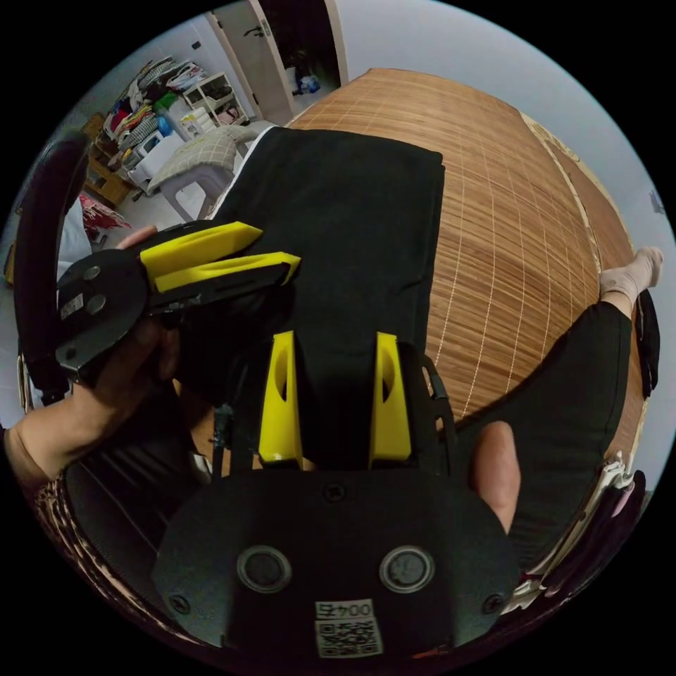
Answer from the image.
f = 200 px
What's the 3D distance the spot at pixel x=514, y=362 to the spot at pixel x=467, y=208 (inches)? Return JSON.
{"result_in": 10.8}

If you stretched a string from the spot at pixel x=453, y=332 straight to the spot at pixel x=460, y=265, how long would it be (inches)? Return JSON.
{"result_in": 4.1}

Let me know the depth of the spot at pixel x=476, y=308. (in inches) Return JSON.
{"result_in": 9.6}

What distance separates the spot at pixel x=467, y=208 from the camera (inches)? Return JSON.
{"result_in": 10.1}

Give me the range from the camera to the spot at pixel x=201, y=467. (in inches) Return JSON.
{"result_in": 9.9}

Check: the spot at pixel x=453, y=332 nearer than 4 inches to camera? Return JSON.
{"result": false}

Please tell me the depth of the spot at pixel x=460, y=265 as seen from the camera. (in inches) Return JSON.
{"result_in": 9.8}

